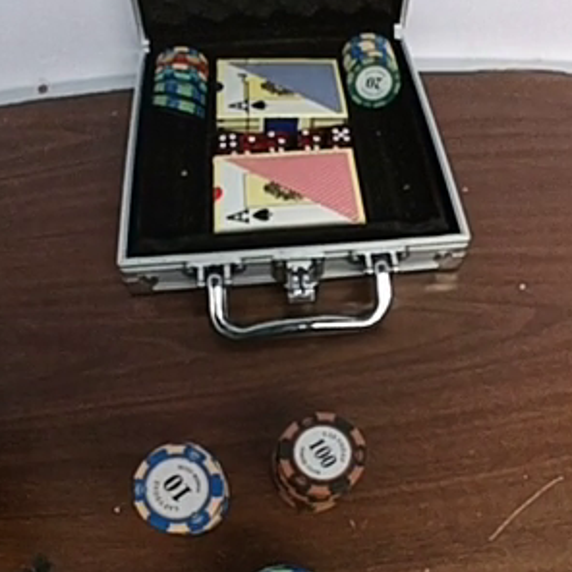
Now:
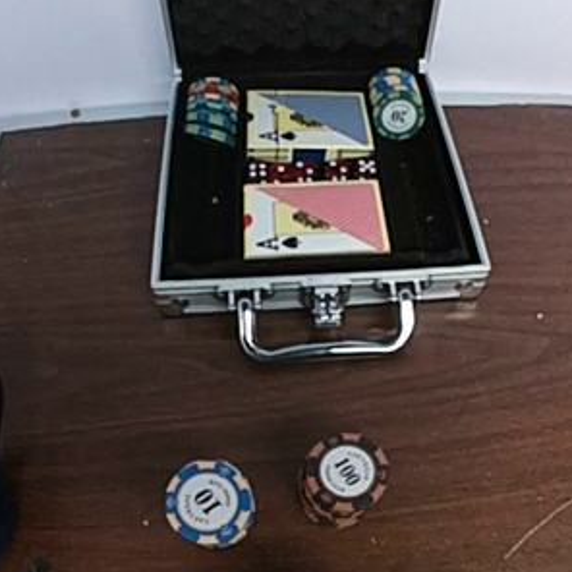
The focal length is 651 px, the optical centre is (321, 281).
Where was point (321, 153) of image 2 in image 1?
[293, 122]
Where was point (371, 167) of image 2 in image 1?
[346, 135]
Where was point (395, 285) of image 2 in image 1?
[370, 256]
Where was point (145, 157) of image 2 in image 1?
[113, 131]
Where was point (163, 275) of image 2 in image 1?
[130, 252]
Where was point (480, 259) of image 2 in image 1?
[459, 229]
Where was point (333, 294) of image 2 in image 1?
[306, 267]
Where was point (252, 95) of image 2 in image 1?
[221, 64]
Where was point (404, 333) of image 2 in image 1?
[381, 306]
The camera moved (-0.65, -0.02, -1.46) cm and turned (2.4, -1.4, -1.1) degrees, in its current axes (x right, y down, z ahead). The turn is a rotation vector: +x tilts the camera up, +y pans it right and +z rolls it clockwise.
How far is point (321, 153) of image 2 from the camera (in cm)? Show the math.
Same point in image 1: (293, 122)
Lens distortion: small
With the camera's turn undone = (293, 122) rotated by (-2.4, 1.4, 1.1) degrees = (312, 150)
Parallax in x = 312 − 321 = -9 px, too small to triangulate
Estimated depth ≈ 45.6 cm
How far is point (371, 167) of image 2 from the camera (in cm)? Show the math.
Same point in image 1: (346, 135)
Lens distortion: small
With the camera's turn undone = (346, 135) rotated by (-2.4, 1.4, 1.1) degrees = (364, 164)
Parallax in x = 364 − 371 = -7 px, too small to triangulate
Estimated depth ≈ 45.3 cm
